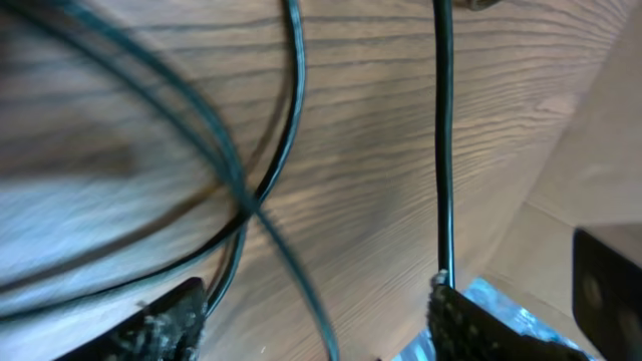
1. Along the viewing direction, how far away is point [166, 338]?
7.3 centimeters
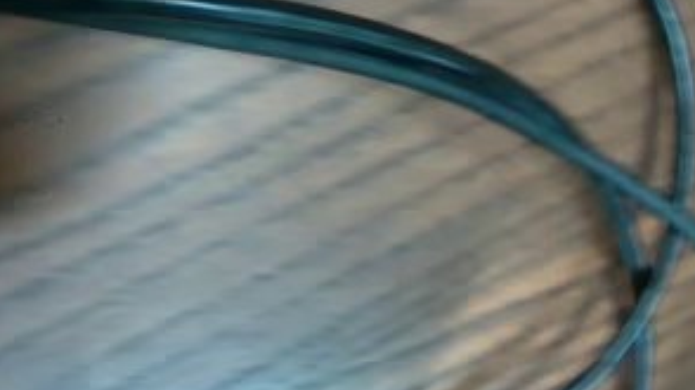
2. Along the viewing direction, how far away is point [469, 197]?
15.5 centimeters
